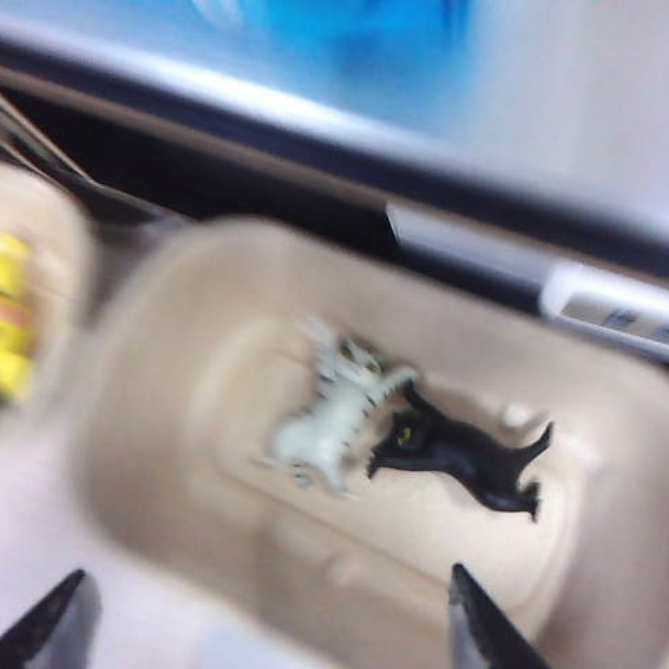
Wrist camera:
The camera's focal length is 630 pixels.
Along the horizontal axis of the image, is the whitish-grey animal seen at column 331, row 411 left or right of the black animal seen at column 459, row 448?
Left.

Does pushing the gripper 30 centimetres ahead make its fingertips overshoot the whitish-grey animal seen at column 331, row 411? True or false?
True.

Is 5 centimetres forward too short, in the sense that the gripper's fingertips would stop short of the black animal seen at column 459, row 448? True or false?
True.

